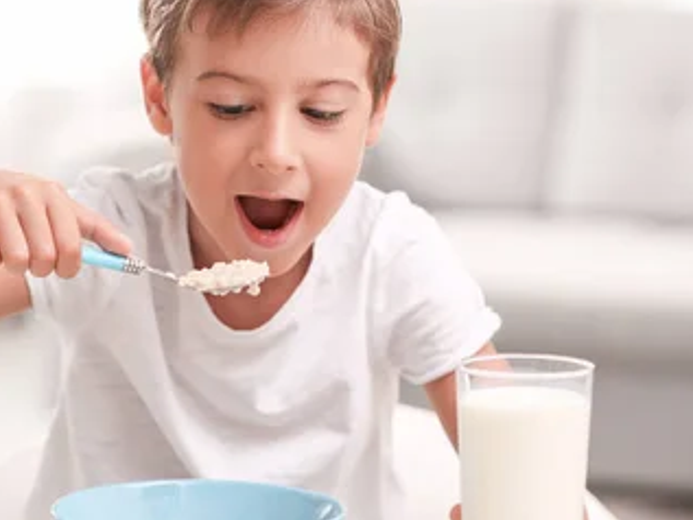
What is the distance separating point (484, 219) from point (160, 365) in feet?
8.61

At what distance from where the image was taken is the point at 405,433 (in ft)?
6.18

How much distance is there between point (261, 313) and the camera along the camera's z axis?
64.7 inches

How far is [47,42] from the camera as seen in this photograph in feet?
18.4

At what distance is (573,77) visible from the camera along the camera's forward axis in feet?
14.7

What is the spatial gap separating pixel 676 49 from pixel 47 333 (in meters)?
1.72

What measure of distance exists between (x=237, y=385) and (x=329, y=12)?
358 millimetres

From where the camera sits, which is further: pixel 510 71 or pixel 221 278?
pixel 510 71

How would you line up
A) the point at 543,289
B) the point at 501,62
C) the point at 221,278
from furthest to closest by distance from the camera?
1. the point at 501,62
2. the point at 543,289
3. the point at 221,278

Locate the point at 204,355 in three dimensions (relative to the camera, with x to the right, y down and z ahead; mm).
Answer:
(-125, 84, 1622)

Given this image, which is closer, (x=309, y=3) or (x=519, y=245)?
(x=309, y=3)

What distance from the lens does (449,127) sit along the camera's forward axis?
4.41m

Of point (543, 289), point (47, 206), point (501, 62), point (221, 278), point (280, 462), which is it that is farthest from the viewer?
point (501, 62)

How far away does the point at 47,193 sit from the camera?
1178 mm

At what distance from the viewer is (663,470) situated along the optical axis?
355 cm

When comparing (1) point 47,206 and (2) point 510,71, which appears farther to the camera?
(2) point 510,71

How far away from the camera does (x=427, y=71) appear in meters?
4.46

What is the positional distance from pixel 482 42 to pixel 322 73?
10.2ft

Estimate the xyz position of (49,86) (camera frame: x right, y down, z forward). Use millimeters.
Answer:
(-910, -533, 5618)

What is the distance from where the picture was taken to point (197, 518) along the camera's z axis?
4.21 ft

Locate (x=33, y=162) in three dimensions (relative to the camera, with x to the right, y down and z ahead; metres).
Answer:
(-0.95, -0.30, 5.60)

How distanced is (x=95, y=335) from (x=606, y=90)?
9.56 feet

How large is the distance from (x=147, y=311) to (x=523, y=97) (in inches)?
115
